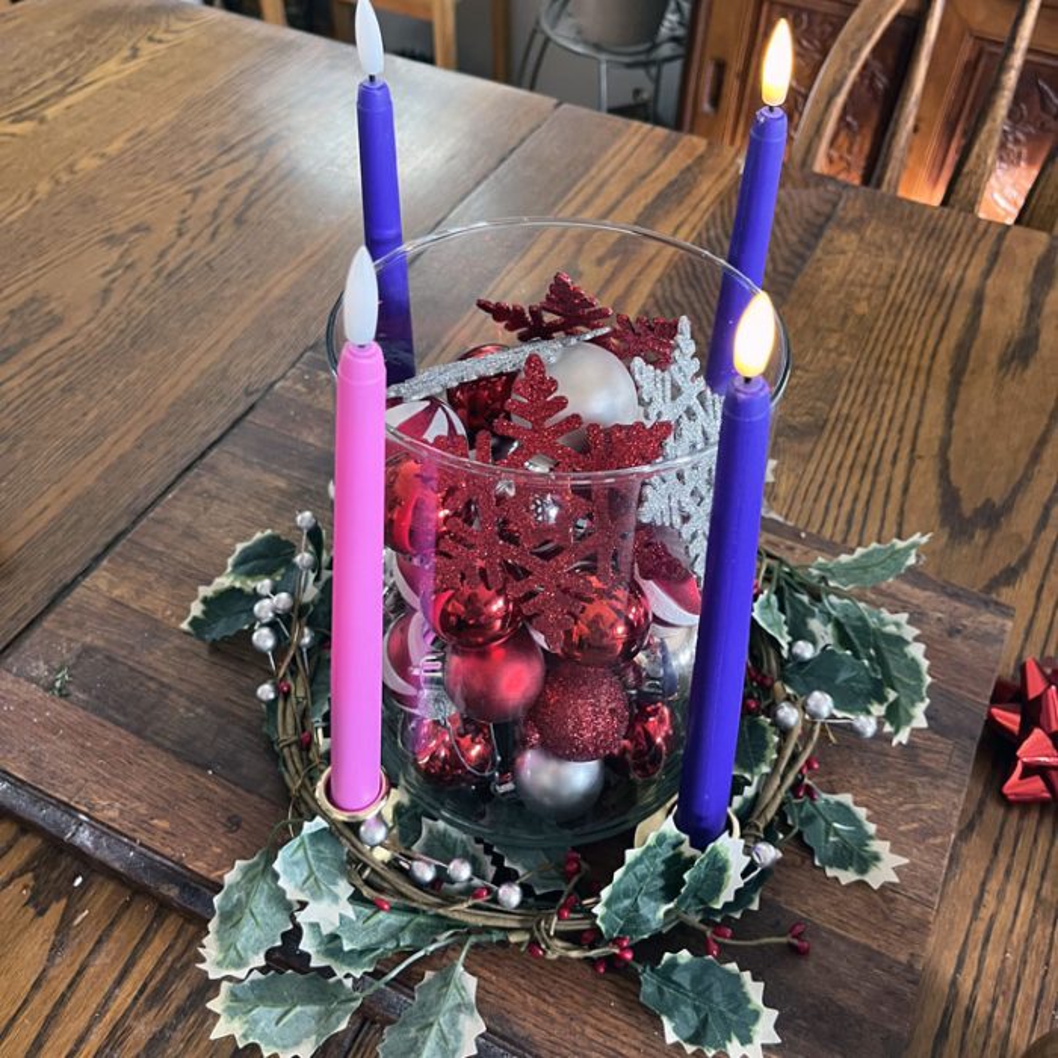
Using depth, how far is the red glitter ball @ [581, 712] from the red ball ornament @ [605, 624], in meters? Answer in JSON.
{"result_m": 0.060}
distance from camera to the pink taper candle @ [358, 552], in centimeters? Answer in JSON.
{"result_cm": 69.1}
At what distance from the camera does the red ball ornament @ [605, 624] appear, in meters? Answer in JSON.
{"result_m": 0.777}
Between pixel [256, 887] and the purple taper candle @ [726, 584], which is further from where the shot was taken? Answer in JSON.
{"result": "pixel [256, 887]"}
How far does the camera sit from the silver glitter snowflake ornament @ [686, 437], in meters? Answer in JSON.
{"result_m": 0.814}
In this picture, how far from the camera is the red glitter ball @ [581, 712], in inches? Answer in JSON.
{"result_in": 32.2}
